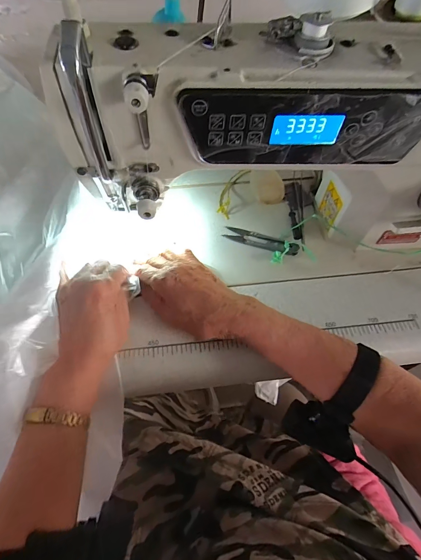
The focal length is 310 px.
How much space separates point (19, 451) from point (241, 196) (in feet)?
1.24

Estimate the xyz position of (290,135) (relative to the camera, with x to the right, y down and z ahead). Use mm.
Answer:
(66, -120, 257)

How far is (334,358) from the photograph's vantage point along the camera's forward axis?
0.939 ft

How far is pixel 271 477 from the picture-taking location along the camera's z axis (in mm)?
396

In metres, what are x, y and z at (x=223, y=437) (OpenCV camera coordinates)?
(0.022, 0.271, 0.536)

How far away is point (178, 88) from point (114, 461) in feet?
1.11

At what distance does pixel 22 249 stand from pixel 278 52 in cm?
34.1

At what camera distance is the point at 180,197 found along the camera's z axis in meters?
0.45

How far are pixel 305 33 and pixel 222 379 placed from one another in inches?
12.33

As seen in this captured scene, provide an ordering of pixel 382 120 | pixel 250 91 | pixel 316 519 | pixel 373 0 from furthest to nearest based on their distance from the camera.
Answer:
1. pixel 373 0
2. pixel 316 519
3. pixel 382 120
4. pixel 250 91

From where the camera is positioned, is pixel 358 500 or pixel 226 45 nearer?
pixel 226 45

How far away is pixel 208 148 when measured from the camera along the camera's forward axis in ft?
0.84

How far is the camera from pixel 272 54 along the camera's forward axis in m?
0.23

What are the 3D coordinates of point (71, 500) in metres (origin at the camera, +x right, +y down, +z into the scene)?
(-0.110, 0.176, 0.247)

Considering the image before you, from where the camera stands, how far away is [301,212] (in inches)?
16.70

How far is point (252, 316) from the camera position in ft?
0.99

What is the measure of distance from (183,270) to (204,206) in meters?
0.14

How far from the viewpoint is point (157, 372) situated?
1.067 feet

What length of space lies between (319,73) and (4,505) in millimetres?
391

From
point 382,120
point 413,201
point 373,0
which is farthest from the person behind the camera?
point 373,0

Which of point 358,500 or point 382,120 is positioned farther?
point 358,500

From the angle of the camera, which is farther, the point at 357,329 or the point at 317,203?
the point at 317,203

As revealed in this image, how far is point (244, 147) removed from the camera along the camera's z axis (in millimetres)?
257
